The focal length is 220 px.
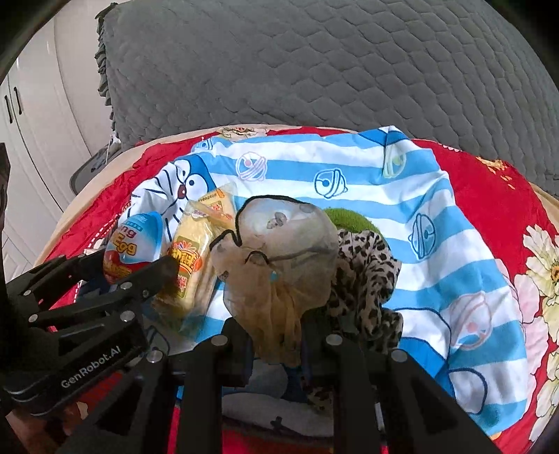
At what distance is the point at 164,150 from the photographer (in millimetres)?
363

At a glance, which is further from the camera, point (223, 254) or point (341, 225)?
point (341, 225)

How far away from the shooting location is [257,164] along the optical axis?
0.220 metres

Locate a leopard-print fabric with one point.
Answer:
(366,272)

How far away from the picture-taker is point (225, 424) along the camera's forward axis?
8.1 cm

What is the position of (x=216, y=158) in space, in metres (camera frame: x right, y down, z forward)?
(-0.071, -0.099, 0.228)

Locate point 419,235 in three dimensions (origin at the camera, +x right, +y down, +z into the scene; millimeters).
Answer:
(119, -7, 154)

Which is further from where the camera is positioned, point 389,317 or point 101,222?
point 101,222

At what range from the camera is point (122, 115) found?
1.476ft

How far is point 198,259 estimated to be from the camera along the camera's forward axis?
0.450 ft

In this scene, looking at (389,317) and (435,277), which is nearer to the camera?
(389,317)

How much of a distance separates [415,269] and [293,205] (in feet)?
0.383

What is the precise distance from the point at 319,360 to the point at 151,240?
12.5cm

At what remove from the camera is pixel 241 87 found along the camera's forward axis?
1.205 ft

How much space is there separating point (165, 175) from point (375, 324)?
0.819ft

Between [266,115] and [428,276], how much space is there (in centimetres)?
42.7

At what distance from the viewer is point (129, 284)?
95 millimetres

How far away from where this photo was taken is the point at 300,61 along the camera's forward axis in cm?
30.6

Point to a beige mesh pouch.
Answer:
(287, 251)
